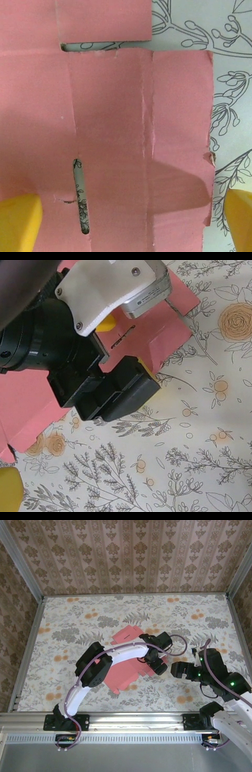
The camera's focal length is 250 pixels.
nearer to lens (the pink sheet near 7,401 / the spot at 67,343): spot at 67,343
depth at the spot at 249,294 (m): 0.235
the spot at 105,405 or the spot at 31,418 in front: spot at 105,405
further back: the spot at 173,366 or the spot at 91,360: spot at 173,366
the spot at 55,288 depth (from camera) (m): 0.212
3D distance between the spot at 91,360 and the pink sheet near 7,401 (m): 0.246
